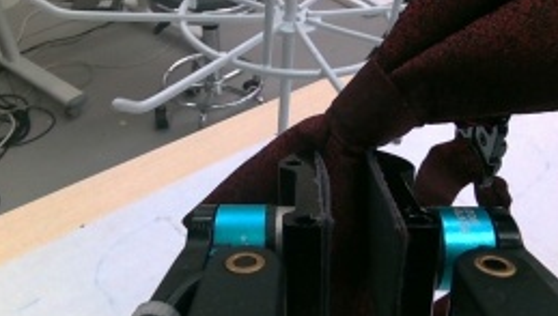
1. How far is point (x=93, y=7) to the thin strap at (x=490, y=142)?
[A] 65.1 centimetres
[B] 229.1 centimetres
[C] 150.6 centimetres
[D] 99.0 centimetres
[B] 229.1 centimetres
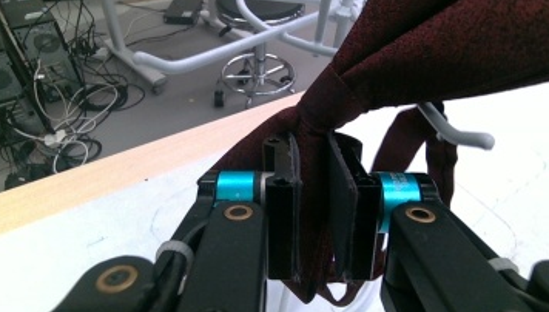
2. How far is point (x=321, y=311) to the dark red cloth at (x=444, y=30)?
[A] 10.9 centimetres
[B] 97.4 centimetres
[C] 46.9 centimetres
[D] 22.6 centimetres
[D] 22.6 centimetres
